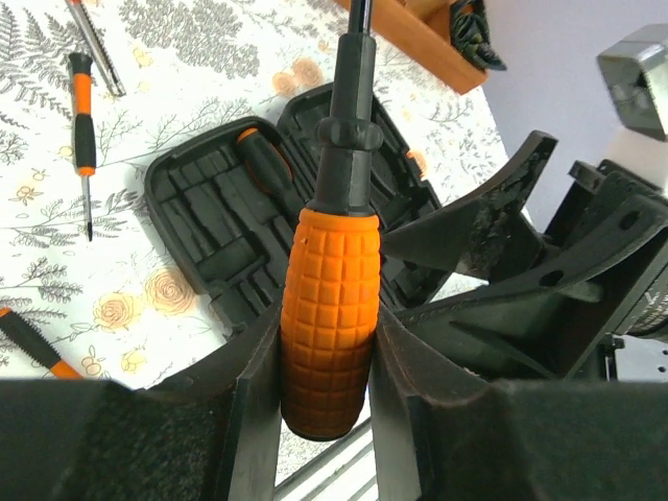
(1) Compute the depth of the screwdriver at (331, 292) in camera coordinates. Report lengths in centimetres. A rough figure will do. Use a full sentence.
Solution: The range from the camera to the screwdriver at (331, 292) is 10cm.
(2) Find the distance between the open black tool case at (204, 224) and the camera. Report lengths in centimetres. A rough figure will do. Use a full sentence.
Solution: The distance between the lens and the open black tool case at (204, 224) is 32cm.
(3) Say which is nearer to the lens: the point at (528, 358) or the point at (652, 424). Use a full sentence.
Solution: Weighing the point at (528, 358) against the point at (652, 424) for camera distance, the nearer is the point at (652, 424).
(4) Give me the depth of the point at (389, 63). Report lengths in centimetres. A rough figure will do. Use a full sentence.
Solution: The z-distance from the camera to the point at (389, 63) is 55cm.
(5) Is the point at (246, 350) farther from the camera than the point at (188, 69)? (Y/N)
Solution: N
